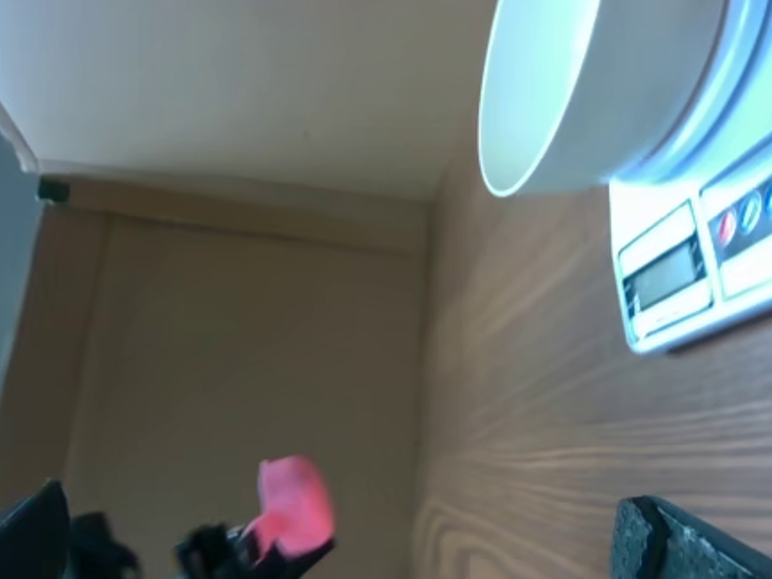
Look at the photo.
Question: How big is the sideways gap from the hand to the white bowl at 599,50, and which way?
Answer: 9.7 centimetres to the right

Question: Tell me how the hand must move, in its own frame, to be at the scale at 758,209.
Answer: 16.7 centimetres to the right, 1.0 centimetres up, 16.1 centimetres forward

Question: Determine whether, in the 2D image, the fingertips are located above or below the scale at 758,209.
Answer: Below

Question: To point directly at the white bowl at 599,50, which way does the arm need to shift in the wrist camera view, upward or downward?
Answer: Up

